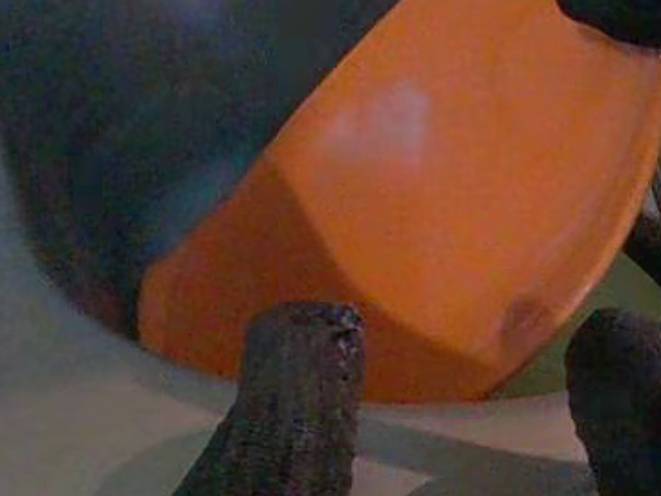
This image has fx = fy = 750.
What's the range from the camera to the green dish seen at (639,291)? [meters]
0.347 meters.
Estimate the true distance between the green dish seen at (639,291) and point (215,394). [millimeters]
277 millimeters.
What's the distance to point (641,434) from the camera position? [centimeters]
7.7 centimeters.
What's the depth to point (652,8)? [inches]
8.5 inches.
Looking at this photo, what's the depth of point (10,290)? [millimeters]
159 millimeters.
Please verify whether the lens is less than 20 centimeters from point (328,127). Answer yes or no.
No.
